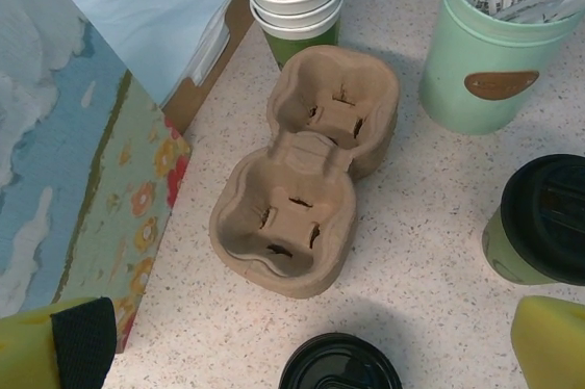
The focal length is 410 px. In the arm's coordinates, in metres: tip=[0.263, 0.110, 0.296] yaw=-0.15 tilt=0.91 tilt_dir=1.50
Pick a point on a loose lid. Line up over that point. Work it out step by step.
Loose lid: pixel (339, 378)
Spot straight below the gripper: (339, 348)
Error right in the picture ≈ 0.000 m
Error up in the picture ≈ -0.019 m
Picture right, in the arm's axes = (cos(yaw), sin(yaw)) = (cos(-0.15), sin(-0.15)) = (0.989, -0.149)
Picture up, in the arm's axes = (-sin(yaw), cos(yaw)) = (0.149, 0.989)
Move = error right * picture right + error up * picture up = 0.000 * (0.989, -0.149) + (-0.019) * (0.149, 0.989) = (-0.003, -0.019) m
Target = tip + move = (0.263, 0.110) + (-0.003, -0.019) = (0.260, 0.091) m
Length of the move = sqrt((-0.003)^2 + (-0.019)^2) = 0.019 m
Already lined up (within 0.02 m)? 0.019 < 0.02, so yes
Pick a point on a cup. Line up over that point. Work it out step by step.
Cup: pixel (557, 219)
Spot straight below the gripper: (339, 348)
Error right in the picture ≈ 0.143 m
Error up in the picture ≈ 0.072 m
Picture right, in the arm's axes = (cos(yaw), sin(yaw)) = (cos(-0.15), sin(-0.15)) = (0.989, -0.149)
Picture up, in the arm's axes = (-sin(yaw), cos(yaw)) = (0.149, 0.989)
Move = error right * picture right + error up * picture up = 0.143 * (0.989, -0.149) + 0.072 * (0.149, 0.989) = (0.152, 0.050) m
Target = tip + move = (0.263, 0.110) + (0.152, 0.050) = (0.415, 0.160) m
Length of the move = sqrt(0.152^2 + 0.050^2) = 0.160 m
Already lined up (within 0.02 m)? 0.160 >= 0.02, so no
